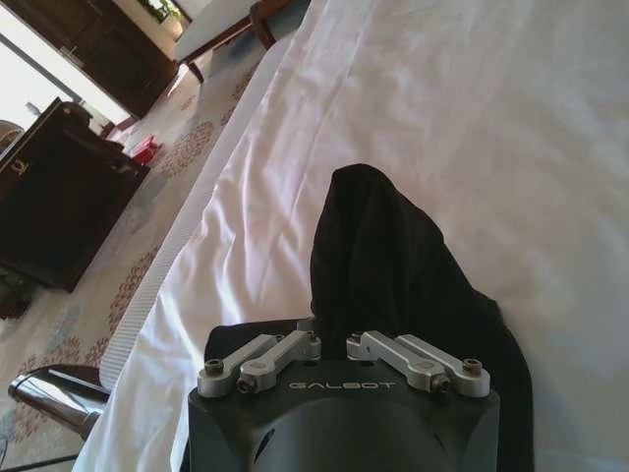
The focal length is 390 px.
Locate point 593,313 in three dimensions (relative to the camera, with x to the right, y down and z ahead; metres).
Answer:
(0.207, 0.054, 0.279)

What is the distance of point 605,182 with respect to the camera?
32.9cm

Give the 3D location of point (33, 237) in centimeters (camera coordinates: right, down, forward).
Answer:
(-190.1, -1.1, 262.1)

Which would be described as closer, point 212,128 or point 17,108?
point 212,128

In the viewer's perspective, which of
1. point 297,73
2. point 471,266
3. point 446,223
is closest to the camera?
point 471,266

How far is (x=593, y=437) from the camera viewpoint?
0.243 metres

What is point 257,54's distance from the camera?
3.142m

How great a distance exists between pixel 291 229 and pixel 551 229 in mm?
301

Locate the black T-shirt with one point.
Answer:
(393, 256)

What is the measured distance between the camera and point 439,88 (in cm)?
50.9

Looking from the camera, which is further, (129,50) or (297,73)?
(129,50)

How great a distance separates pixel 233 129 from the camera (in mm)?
1350

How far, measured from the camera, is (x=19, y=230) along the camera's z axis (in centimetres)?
255.4

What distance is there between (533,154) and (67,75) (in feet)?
16.526

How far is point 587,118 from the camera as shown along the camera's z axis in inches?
14.54

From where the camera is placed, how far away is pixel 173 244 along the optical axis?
1.126 meters

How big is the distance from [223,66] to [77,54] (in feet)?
5.505

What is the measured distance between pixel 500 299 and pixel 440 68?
14.02 inches
